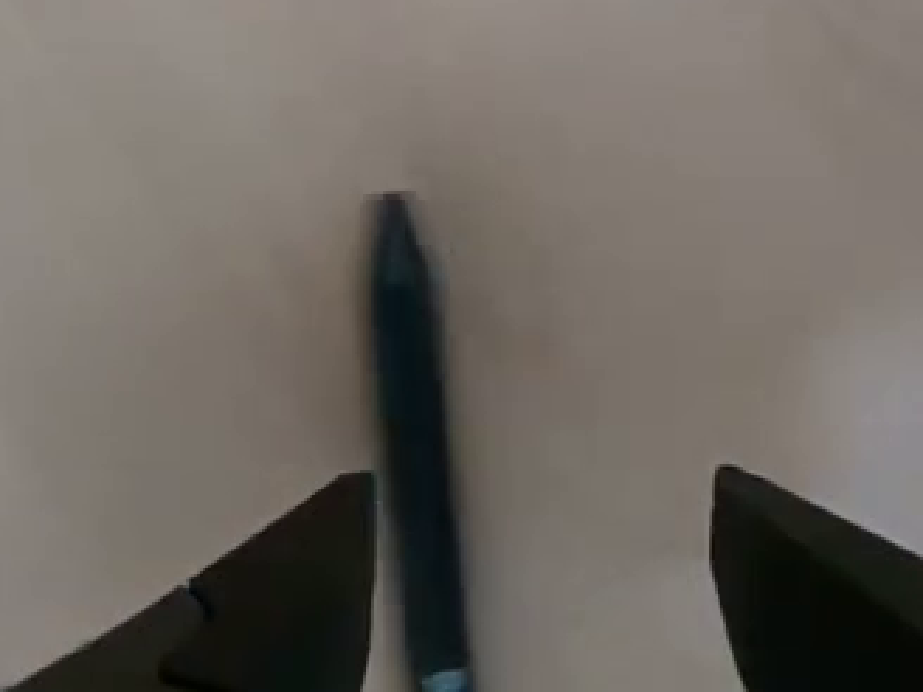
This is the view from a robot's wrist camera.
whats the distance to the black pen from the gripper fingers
3.2 centimeters

